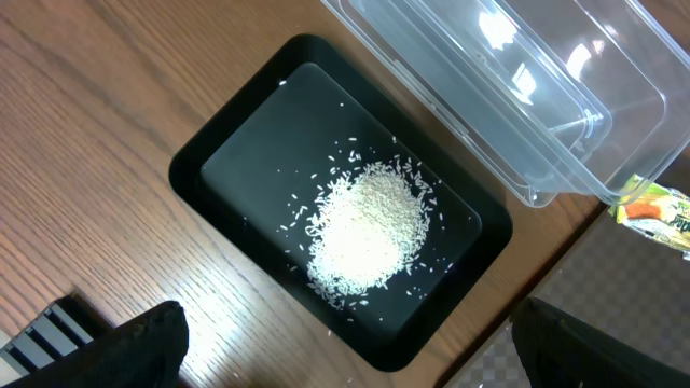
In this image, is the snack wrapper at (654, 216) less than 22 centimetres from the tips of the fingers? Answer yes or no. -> No.
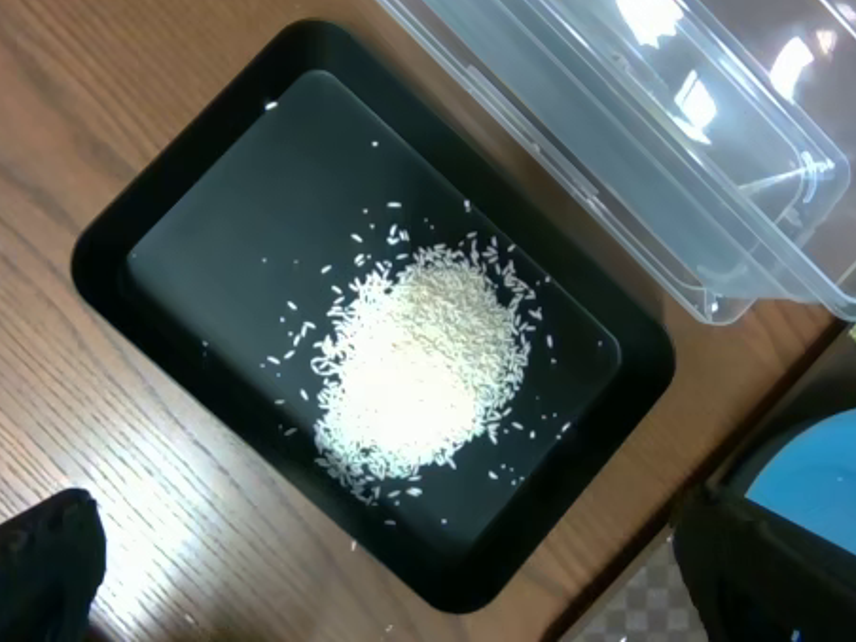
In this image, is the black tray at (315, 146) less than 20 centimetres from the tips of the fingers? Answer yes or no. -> No.
